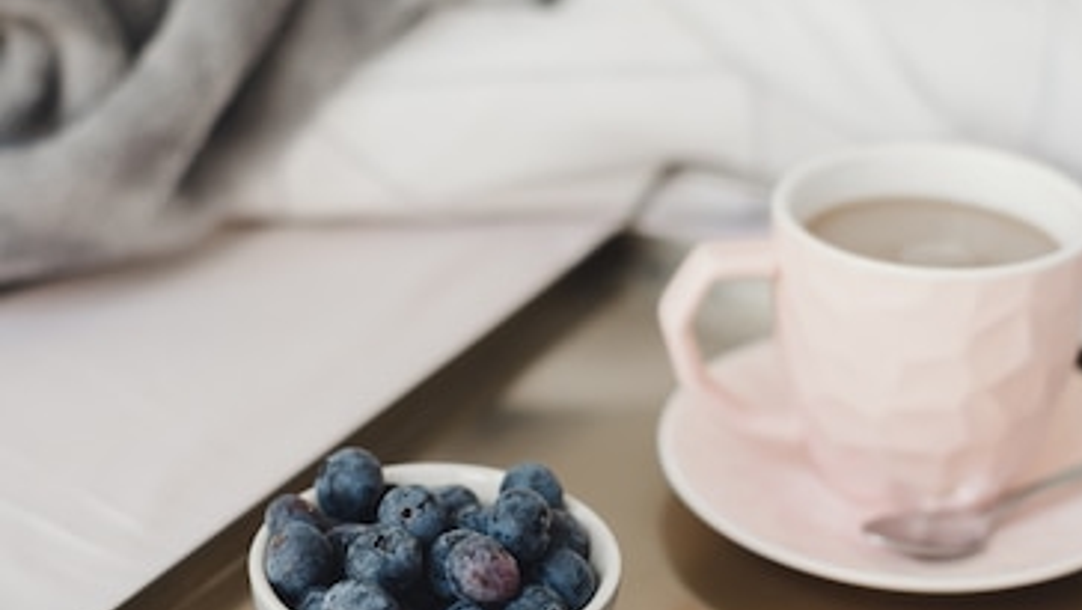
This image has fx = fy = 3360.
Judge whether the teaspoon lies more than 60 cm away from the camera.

Yes

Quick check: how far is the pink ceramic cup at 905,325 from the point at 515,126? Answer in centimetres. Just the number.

27.5

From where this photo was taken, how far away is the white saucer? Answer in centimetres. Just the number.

95.8

